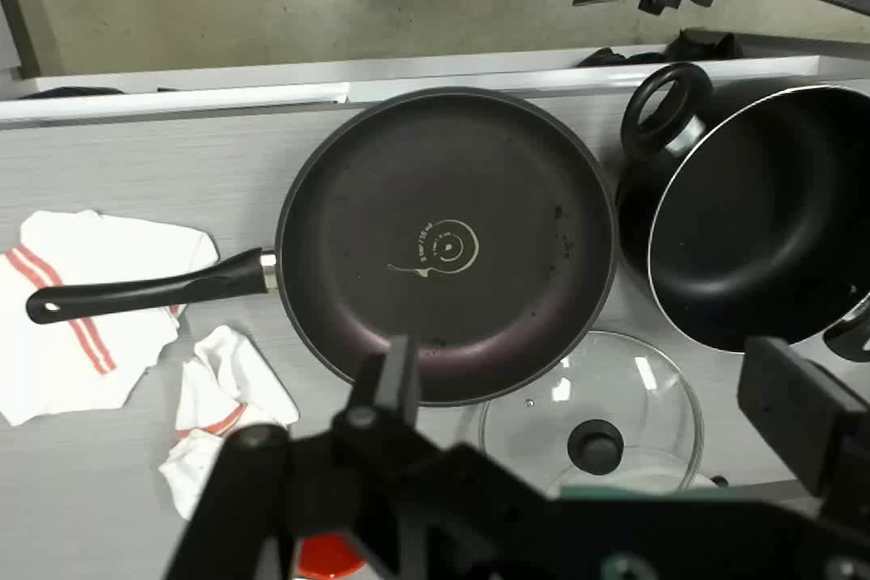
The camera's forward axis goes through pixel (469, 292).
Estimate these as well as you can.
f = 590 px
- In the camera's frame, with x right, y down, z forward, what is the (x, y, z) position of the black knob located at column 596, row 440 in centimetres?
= (13.9, 15.8, 62.6)
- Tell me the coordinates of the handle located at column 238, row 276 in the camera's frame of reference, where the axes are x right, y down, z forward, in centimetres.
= (-20.1, -1.3, 52.2)
